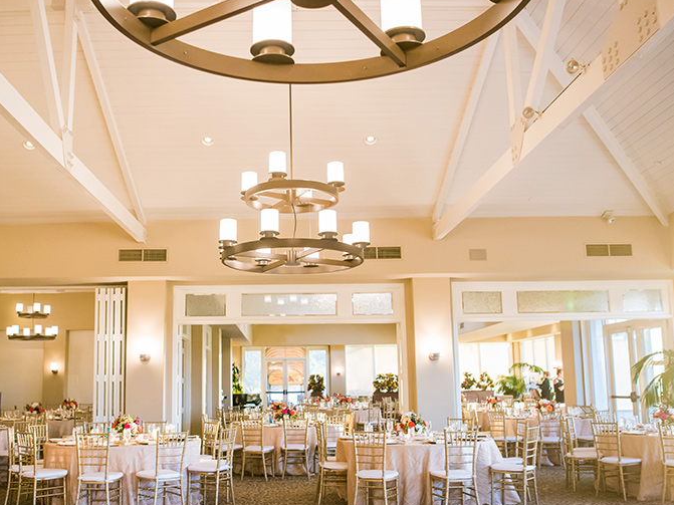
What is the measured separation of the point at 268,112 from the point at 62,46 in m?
3.10

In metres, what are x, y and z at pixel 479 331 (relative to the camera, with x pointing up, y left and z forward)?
(-2.69, -4.78, 21.87)

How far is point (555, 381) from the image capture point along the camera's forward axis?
15.8 m

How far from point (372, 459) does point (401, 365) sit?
5158mm

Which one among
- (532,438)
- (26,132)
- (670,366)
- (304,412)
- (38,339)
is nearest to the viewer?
(26,132)

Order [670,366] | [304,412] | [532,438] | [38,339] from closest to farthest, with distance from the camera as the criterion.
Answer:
[532,438]
[670,366]
[304,412]
[38,339]

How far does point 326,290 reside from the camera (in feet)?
40.1

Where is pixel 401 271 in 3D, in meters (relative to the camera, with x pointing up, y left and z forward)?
(-0.36, -1.16, 11.79)

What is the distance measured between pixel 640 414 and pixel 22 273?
12297mm

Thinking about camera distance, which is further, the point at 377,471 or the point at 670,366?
the point at 670,366

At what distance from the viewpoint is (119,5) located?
2.10 m

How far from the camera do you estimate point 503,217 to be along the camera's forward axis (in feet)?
39.8

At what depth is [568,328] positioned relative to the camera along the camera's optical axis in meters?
16.7

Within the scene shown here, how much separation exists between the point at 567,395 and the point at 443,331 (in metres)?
6.57

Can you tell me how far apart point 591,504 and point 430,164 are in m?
5.70

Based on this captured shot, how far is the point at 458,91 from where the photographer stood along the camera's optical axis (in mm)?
9859

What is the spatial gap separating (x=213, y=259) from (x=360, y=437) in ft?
17.4

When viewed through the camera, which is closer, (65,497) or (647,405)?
(65,497)

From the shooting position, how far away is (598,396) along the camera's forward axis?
52.6ft

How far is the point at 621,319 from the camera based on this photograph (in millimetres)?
12780

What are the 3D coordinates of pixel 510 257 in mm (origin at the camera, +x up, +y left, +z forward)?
(-102, -3157, 11962)

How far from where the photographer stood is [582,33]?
8697mm

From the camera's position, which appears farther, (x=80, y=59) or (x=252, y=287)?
(x=252, y=287)
